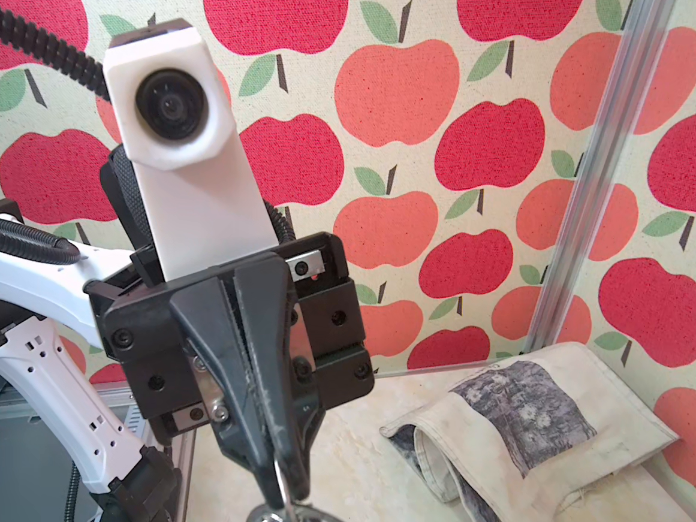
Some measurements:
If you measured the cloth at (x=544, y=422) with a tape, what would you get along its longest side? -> ~0.346 meters
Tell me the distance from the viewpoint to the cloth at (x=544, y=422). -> ~0.607 meters
